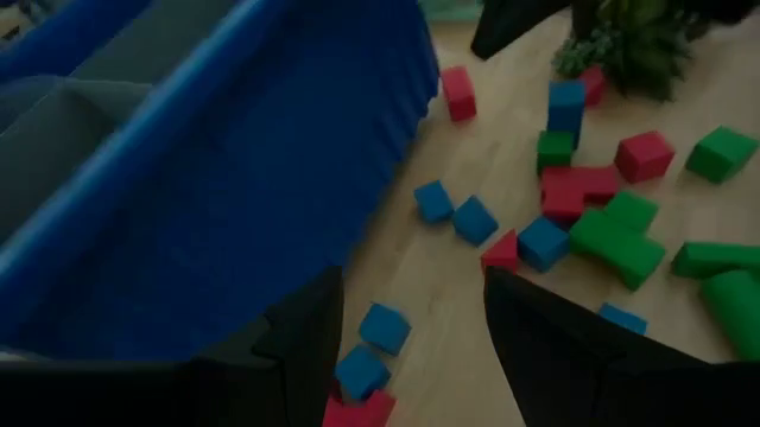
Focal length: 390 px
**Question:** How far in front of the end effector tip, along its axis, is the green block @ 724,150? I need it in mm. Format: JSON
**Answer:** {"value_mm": 207}

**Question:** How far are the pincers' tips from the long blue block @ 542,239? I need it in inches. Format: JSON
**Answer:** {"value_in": 9.0}

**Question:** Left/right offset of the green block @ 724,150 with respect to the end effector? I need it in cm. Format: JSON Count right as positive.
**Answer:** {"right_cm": 26.1}

